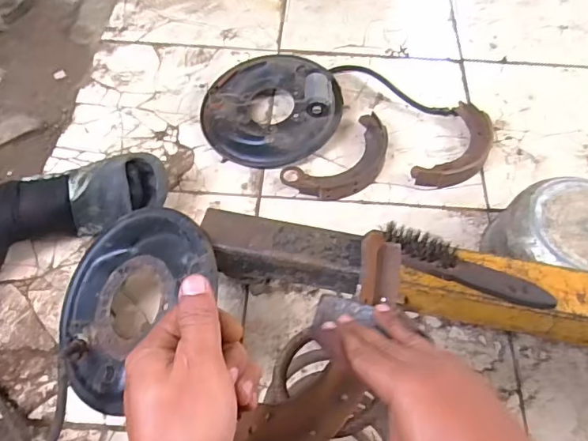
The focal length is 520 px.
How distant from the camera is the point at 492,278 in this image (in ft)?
2.049

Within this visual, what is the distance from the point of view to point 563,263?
71.1 cm

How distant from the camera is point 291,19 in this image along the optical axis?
46.31 inches

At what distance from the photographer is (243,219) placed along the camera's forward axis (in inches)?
27.57

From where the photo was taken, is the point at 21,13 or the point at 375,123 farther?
the point at 21,13

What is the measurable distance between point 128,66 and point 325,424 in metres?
0.928

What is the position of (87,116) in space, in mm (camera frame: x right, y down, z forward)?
(-408, -205, 1022)

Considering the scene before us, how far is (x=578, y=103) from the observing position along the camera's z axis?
3.461ft

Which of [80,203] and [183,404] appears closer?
[183,404]

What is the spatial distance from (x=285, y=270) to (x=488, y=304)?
0.845 ft

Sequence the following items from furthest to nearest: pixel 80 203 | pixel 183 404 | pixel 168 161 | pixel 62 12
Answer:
pixel 62 12 > pixel 168 161 > pixel 80 203 > pixel 183 404

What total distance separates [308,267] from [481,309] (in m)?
0.220

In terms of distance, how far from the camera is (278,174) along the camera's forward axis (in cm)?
93.8

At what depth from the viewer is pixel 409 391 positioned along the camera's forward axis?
318mm

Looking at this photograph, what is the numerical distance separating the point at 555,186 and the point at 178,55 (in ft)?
2.592

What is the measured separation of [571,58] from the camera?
1.123 m

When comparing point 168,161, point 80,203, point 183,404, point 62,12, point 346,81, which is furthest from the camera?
point 62,12

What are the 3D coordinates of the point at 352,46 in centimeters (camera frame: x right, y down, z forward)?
(12.7, -38.2, 113.5)

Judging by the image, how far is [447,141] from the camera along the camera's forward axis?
3.243 ft

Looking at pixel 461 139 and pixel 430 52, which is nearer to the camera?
pixel 461 139

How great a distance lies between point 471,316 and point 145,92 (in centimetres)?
77.0

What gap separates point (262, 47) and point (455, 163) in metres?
0.500

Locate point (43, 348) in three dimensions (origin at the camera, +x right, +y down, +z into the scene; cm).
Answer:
(-37.0, 19.0, 76.5)
